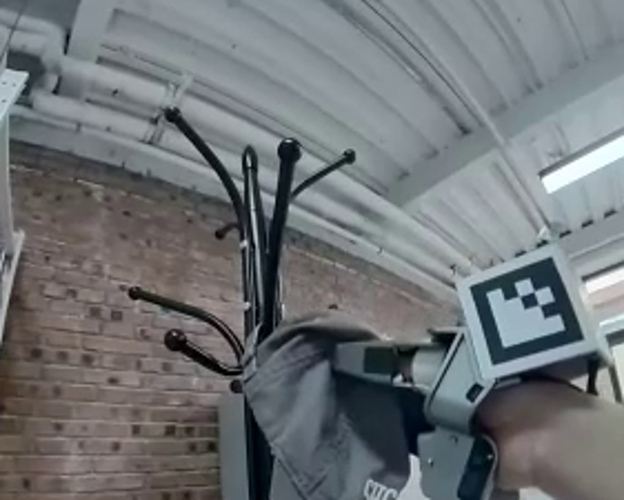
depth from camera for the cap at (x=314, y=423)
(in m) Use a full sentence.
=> The cap at (x=314, y=423) appears at a camera distance of 0.248 meters.
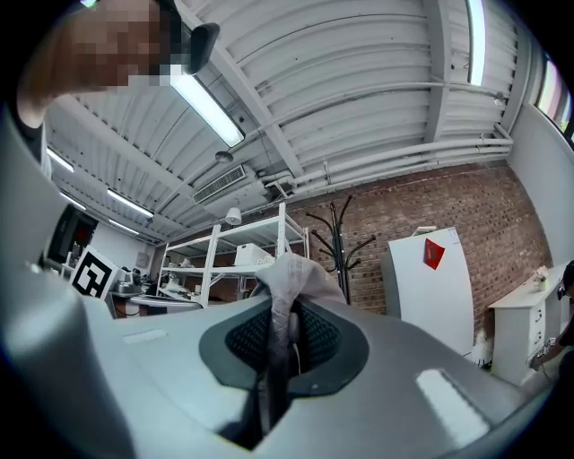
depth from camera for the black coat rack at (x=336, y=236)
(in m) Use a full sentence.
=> The black coat rack at (x=336, y=236) appears at a camera distance of 0.695 meters.
